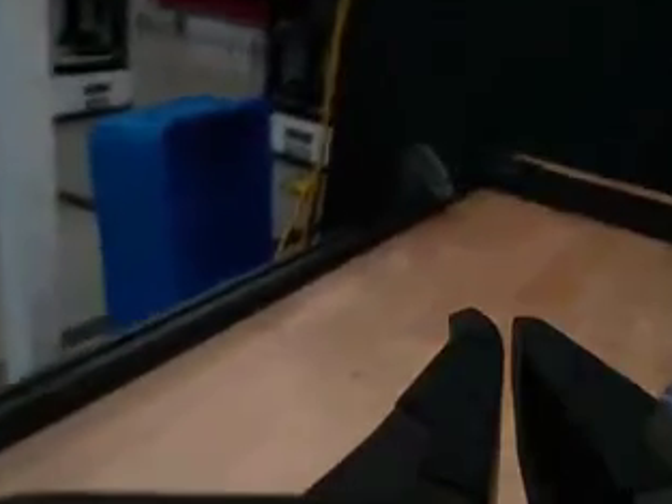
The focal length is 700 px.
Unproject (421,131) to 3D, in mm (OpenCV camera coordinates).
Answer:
(190, -262, 1495)

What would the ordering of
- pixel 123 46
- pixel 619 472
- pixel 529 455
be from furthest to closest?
pixel 123 46 → pixel 529 455 → pixel 619 472

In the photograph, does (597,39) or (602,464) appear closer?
(602,464)

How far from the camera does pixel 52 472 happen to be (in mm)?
339

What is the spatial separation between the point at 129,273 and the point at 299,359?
1.28 metres

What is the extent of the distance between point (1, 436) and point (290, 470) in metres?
0.14

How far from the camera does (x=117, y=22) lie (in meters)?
3.51

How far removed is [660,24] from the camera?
1.12 m

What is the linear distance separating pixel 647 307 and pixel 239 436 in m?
0.35

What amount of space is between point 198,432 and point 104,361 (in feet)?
0.23

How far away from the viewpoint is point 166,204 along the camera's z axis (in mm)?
1519

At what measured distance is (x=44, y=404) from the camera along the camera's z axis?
0.37 meters

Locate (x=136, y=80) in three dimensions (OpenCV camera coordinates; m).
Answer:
(-1.047, -0.921, 3.864)

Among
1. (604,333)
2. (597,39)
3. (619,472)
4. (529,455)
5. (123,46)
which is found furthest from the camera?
(123,46)

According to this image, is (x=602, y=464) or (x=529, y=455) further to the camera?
(x=529, y=455)

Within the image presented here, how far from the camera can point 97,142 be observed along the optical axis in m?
1.52

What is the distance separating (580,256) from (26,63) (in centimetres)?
46.4

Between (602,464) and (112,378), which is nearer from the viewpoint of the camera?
(602,464)

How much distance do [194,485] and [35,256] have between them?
9.04 inches

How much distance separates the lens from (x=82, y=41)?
3472mm

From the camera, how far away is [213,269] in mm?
1724

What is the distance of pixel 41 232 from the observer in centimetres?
48.9

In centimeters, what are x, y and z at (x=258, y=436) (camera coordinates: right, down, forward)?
(-3.8, 9.5, 37.0)
